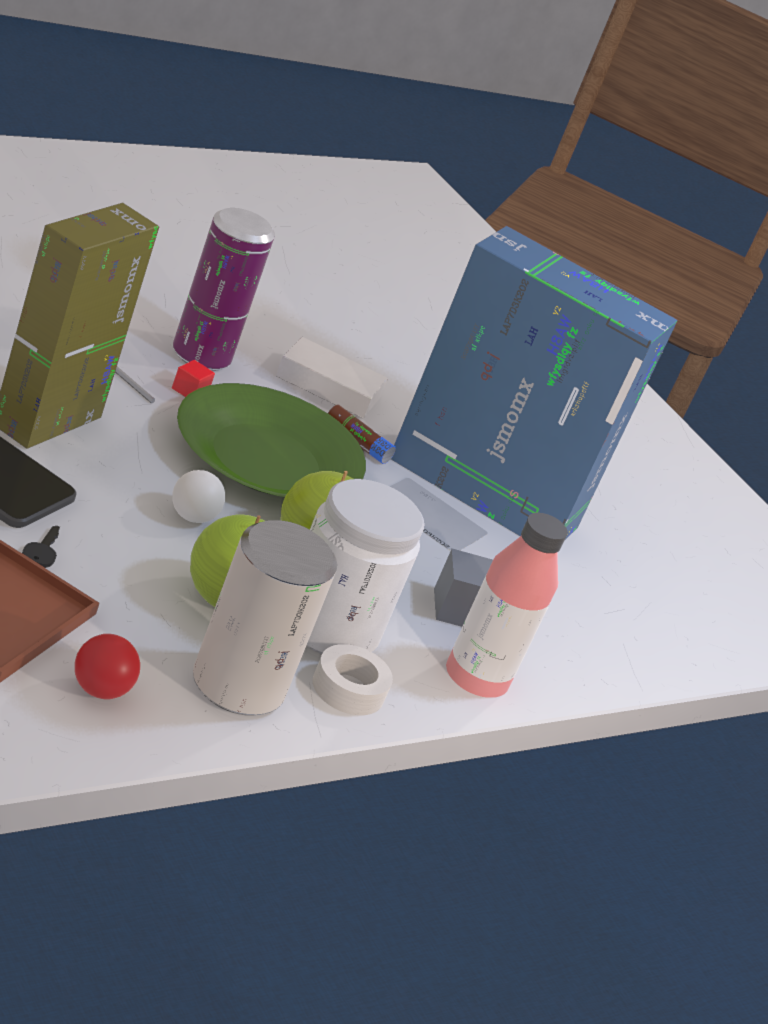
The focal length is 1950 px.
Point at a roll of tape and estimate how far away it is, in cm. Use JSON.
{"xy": [347, 690], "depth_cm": 133.8}
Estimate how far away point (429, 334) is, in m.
1.856
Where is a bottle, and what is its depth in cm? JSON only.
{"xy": [508, 609], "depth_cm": 137.4}
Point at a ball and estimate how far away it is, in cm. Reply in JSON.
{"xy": [107, 666], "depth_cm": 124.9}
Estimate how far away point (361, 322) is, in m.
1.829
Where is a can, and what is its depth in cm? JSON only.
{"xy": [223, 288], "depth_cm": 161.3}
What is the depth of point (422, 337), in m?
1.846
